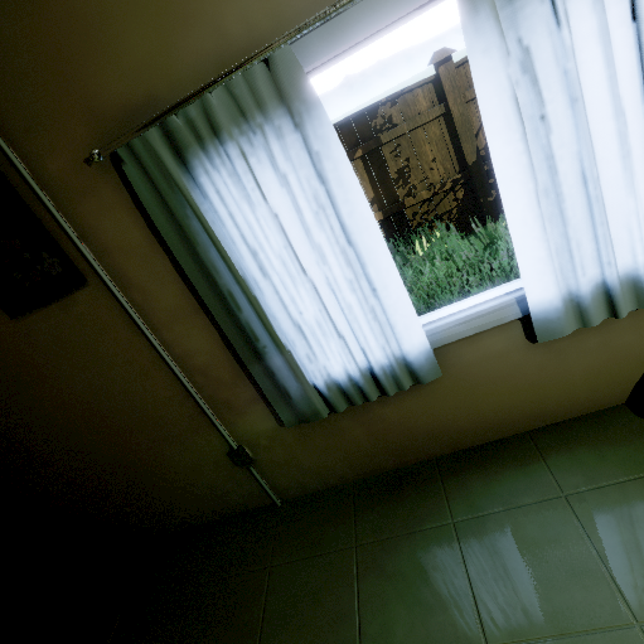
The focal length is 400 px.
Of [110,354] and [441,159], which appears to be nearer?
[110,354]

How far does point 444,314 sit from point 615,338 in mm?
783

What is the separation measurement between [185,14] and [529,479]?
2403 millimetres

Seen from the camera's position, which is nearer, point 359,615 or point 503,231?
point 359,615

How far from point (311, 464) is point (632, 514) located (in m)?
1.48

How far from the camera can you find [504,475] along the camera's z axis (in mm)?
2043

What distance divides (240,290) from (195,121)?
688 millimetres

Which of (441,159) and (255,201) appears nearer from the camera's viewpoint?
(255,201)

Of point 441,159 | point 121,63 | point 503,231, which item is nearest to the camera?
point 121,63

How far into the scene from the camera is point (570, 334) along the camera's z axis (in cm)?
190

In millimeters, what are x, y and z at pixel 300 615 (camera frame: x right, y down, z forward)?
(-104, 1371, 1917)

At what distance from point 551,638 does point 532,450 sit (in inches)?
31.9

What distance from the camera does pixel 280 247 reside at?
1.68 metres

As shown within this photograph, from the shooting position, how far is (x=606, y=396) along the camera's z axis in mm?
2067

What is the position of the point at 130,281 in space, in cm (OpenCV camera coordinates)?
(-89, -19, 184)

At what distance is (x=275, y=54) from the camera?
1348 millimetres

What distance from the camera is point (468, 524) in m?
1.92

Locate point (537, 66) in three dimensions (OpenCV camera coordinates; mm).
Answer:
(719, -857, 1355)

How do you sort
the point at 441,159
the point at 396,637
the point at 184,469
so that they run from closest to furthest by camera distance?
the point at 396,637
the point at 184,469
the point at 441,159

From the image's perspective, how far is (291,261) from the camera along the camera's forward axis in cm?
170

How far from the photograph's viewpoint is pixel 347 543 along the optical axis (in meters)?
2.11

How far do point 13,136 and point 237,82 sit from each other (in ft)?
3.12

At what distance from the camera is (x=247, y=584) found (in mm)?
2172
